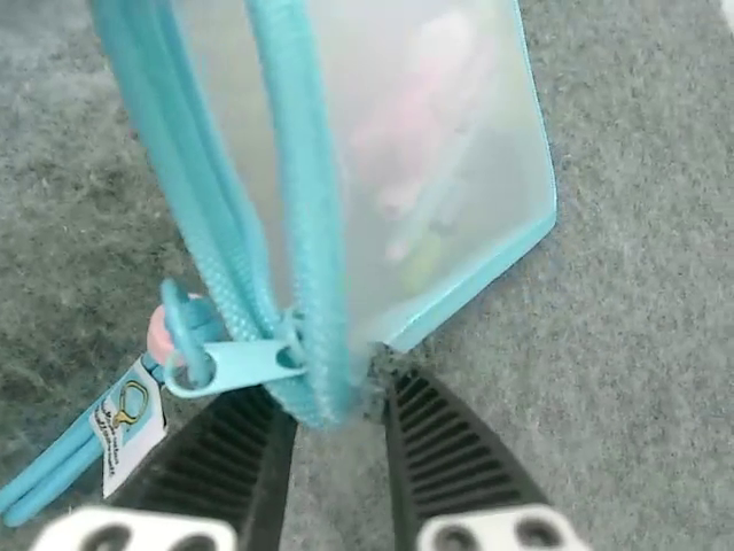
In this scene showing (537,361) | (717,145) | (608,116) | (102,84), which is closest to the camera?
(102,84)

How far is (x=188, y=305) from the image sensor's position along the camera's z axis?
3.88 inches

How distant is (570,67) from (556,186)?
0.237 ft

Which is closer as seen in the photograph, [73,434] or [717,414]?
[73,434]

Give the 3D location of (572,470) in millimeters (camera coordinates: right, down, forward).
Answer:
(95, 94, 252)

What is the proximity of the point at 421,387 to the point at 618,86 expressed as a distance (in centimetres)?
26.9

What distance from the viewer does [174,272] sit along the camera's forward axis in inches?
7.70

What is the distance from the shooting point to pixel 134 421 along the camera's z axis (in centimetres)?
13.3

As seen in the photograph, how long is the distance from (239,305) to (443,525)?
0.051 m

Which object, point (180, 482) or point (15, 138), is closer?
point (180, 482)

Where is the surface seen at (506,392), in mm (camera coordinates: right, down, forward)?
(61, 55, 244)

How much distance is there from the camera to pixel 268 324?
96 mm

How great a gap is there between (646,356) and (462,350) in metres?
0.115

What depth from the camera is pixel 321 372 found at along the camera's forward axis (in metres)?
0.096

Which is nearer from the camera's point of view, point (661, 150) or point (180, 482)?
point (180, 482)

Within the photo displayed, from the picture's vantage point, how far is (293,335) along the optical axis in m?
0.095

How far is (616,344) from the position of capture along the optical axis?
0.275 meters

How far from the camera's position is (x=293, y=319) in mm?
96

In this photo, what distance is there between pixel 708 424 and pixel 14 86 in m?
0.367

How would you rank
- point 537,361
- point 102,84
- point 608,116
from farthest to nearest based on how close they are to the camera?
point 608,116
point 537,361
point 102,84

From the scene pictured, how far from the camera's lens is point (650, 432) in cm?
27.5

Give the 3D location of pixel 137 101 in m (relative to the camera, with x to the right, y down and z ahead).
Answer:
(-0.044, -0.032, 0.094)

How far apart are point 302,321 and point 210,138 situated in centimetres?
3.9
